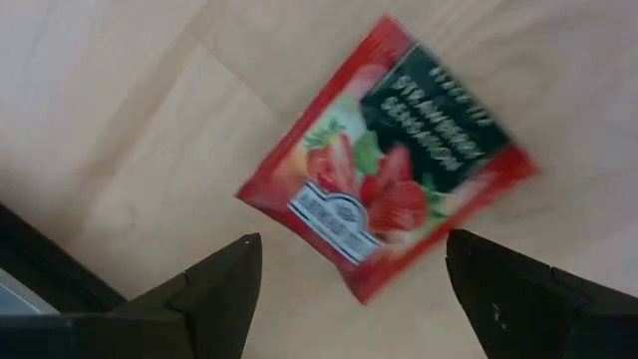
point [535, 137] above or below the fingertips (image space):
above
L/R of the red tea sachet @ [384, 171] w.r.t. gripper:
right
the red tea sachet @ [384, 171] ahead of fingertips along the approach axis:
0.3 inches
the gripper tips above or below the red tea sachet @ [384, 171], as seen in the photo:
below
